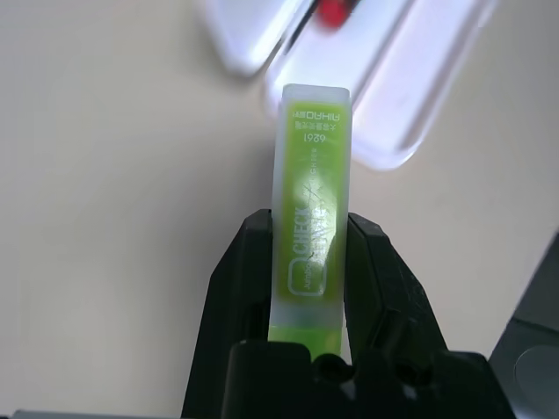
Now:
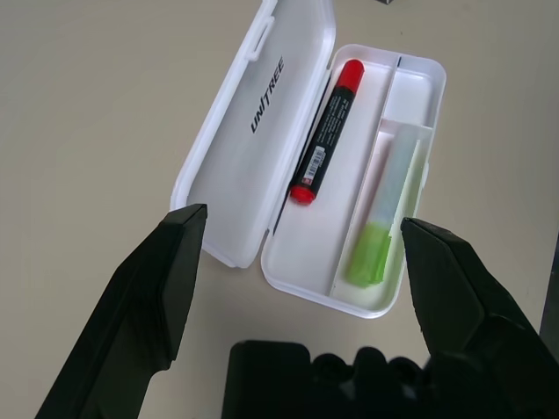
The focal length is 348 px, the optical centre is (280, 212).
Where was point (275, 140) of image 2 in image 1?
out of view
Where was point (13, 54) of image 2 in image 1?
out of view
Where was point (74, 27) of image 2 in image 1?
out of view
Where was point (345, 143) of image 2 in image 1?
out of view
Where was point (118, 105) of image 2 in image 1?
out of view
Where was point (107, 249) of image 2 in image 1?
[71, 37]
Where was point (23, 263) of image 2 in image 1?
out of view
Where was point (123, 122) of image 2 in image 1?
out of view
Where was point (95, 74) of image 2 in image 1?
out of view
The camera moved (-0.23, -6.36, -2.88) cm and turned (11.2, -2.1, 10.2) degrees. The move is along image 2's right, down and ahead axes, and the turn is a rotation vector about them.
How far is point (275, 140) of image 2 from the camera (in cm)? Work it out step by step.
Same point in image 1: out of view, so can't triangulate
Depth by eye: about 22.3 cm
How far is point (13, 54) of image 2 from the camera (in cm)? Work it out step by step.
Same point in image 1: out of view, so can't triangulate
Depth by eye: about 32.4 cm
